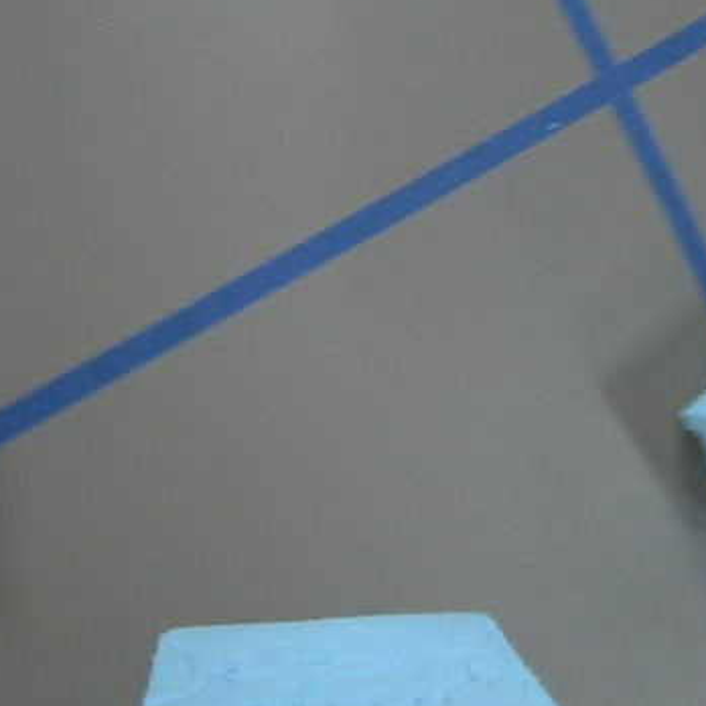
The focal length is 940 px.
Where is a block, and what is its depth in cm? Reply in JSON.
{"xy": [422, 696], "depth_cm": 13.0}
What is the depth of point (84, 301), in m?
0.296
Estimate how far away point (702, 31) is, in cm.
34.7
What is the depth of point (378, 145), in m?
0.318
